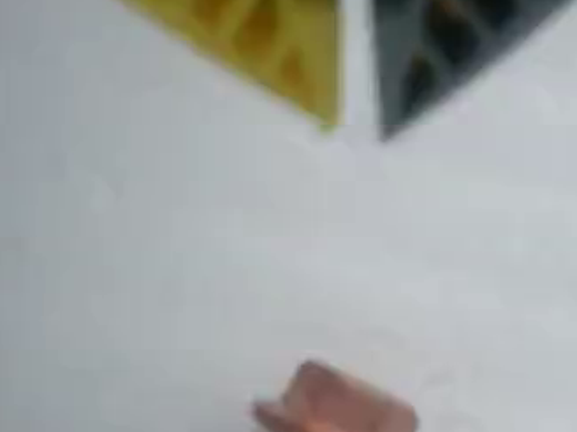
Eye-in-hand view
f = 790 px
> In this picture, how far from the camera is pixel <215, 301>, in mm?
225 mm
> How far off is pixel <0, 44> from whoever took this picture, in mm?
249 mm
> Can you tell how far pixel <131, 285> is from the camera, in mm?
230 mm
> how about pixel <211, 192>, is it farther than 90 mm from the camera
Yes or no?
Yes
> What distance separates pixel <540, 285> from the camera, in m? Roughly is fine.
0.21 m
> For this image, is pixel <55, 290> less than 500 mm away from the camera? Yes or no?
Yes
